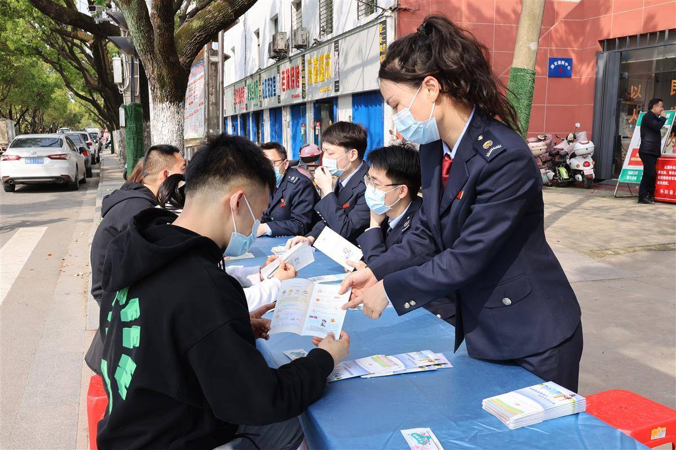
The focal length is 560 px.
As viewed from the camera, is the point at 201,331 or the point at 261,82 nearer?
the point at 201,331

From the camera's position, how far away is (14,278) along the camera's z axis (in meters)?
6.82

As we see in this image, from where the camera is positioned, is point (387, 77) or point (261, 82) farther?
point (261, 82)

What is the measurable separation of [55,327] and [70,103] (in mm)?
74115

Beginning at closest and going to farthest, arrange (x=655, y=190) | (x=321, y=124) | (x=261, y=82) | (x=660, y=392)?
1. (x=660, y=392)
2. (x=655, y=190)
3. (x=321, y=124)
4. (x=261, y=82)

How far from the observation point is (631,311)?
508 centimetres

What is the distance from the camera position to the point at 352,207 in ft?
14.2

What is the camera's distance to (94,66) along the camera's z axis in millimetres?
23250

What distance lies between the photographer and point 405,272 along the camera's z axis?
2008 mm

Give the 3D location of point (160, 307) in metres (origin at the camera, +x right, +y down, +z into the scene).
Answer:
(-0.48, 0.22, 1.51)

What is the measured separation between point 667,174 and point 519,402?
9.65 m

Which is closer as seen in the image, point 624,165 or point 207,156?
point 207,156

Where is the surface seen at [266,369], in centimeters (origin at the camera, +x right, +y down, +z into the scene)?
(-20, 41, 157)

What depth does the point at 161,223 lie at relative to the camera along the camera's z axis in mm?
1810

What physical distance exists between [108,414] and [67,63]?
1240 inches

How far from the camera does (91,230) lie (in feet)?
31.2

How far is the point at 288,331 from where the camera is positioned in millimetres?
2068

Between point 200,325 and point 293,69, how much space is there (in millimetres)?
16554

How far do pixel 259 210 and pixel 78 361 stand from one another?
10.5 feet

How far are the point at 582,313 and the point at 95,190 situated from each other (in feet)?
48.0

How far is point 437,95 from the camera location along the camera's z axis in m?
2.00

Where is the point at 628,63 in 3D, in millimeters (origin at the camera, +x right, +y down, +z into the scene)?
(6266, -3482, 12023)

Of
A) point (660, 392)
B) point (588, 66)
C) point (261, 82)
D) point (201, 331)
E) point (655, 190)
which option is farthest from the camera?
point (261, 82)
